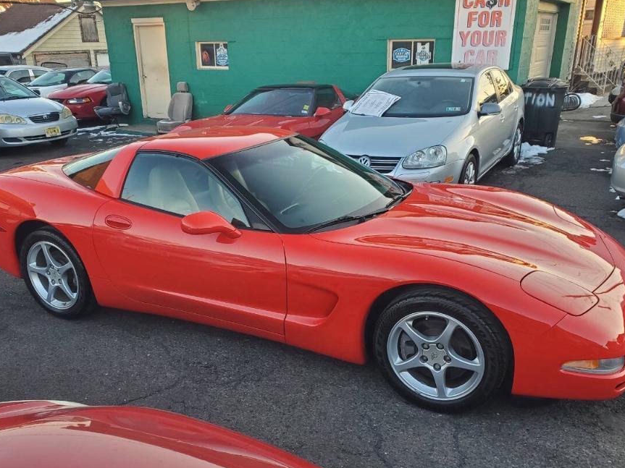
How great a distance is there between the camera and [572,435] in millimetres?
2776

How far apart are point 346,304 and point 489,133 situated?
4.79 metres

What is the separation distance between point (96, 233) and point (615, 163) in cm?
488

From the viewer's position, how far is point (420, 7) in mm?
10232

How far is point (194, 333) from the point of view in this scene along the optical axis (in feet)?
12.7

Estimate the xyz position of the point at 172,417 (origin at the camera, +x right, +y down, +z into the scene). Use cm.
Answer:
(-47, 62, 190)

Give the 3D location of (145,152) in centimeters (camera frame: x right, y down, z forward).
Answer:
(-111, -55, 382)

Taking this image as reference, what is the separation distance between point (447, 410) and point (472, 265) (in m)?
0.77

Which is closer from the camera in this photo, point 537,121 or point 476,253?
point 476,253

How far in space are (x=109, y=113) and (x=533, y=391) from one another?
12.8 metres

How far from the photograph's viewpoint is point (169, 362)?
355 cm

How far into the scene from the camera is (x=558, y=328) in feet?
8.47

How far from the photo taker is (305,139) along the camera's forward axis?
4.20 meters

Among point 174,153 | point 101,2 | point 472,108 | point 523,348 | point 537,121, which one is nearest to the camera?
point 523,348

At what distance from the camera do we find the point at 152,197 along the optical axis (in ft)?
12.1

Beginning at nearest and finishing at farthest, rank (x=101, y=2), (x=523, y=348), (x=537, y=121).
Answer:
1. (x=523, y=348)
2. (x=537, y=121)
3. (x=101, y=2)

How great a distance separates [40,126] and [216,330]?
28.4 ft

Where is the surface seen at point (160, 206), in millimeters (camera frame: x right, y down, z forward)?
(-965, -174, 3610)

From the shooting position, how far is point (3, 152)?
37.4 ft

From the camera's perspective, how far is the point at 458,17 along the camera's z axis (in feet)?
32.8

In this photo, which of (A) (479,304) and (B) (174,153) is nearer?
(A) (479,304)

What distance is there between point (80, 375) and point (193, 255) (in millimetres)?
1022
